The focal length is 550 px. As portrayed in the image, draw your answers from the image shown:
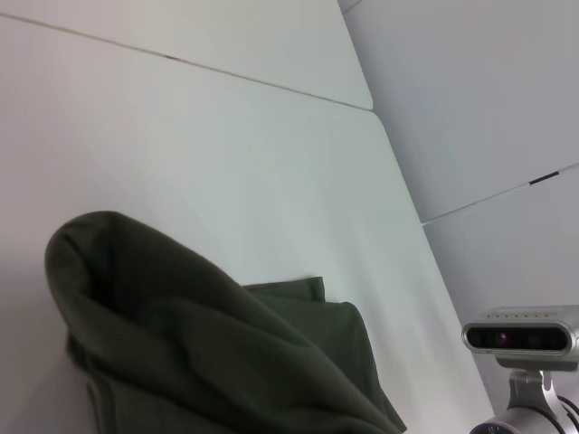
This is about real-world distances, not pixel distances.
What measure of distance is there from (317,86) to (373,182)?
6.05 inches

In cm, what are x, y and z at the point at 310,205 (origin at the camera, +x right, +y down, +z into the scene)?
(3.1, -1.7, 61.5)

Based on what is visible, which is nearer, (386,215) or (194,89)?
(194,89)

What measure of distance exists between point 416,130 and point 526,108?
16.2cm

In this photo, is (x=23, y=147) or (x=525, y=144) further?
(x=525, y=144)

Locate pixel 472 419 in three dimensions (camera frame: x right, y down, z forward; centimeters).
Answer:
(25.5, 26.8, 74.9)

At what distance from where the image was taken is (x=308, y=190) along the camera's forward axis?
0.624 meters

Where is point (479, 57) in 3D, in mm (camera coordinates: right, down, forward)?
(289, -242, 823)

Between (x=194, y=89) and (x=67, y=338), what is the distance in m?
0.275

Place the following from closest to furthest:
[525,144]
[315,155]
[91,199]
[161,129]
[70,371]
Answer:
[70,371] < [91,199] < [161,129] < [315,155] < [525,144]

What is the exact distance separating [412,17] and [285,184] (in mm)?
444

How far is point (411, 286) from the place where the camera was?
0.751 meters

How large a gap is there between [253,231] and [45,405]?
0.250 metres

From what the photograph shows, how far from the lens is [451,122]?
854 mm

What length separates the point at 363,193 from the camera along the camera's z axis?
0.736 m

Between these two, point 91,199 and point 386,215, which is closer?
point 91,199

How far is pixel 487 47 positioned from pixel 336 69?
0.222m

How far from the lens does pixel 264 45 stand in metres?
0.665

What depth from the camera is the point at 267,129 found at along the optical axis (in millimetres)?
599

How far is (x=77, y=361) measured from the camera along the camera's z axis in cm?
32.7

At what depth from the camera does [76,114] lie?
39.6 cm

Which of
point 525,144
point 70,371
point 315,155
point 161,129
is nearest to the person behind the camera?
point 70,371

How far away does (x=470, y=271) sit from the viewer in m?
0.862
